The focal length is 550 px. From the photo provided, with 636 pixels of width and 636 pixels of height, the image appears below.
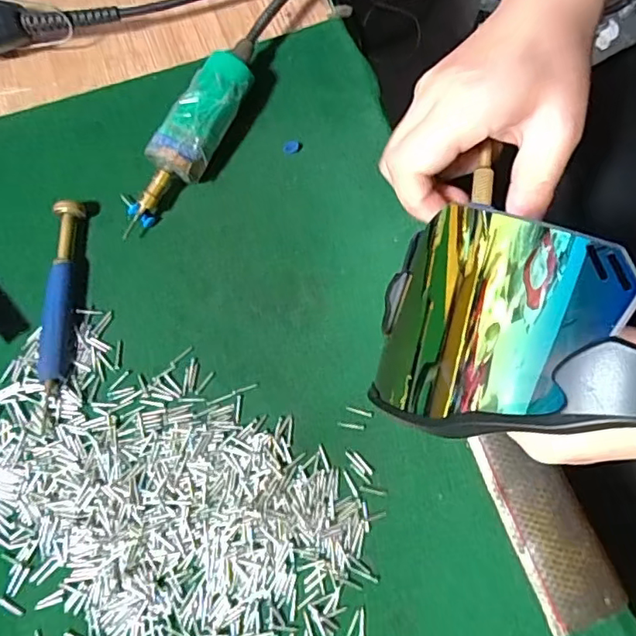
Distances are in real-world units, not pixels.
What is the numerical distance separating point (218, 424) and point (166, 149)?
13.1cm

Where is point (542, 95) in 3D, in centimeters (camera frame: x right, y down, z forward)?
(9.4, -9.3, 21.7)

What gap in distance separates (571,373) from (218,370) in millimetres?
183

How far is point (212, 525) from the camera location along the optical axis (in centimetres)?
24.7

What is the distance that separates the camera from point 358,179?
28.2 cm

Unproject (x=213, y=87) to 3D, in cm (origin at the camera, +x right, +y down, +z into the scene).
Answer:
(-5.2, -11.4, 26.0)

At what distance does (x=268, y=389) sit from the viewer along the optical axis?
0.261 meters

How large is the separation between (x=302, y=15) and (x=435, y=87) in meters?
0.132

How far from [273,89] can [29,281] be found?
16.1 centimetres

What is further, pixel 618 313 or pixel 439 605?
pixel 439 605

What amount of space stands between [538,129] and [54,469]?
257 mm

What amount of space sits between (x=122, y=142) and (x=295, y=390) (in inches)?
6.29

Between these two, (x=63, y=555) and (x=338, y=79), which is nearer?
(x=63, y=555)

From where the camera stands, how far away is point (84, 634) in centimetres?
24.2

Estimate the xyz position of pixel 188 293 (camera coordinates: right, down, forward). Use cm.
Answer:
(-6.3, -1.3, 27.0)

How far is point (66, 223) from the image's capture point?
267 millimetres

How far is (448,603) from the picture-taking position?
24.3 centimetres

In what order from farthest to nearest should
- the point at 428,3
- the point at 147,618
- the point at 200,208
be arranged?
1. the point at 428,3
2. the point at 200,208
3. the point at 147,618

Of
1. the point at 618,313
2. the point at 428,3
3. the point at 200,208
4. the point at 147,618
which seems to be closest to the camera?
the point at 618,313

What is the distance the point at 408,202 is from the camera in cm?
23.6

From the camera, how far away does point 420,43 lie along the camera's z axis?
120.7cm

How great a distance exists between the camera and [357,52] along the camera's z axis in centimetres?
29.3

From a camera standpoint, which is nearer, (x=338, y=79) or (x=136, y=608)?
(x=136, y=608)
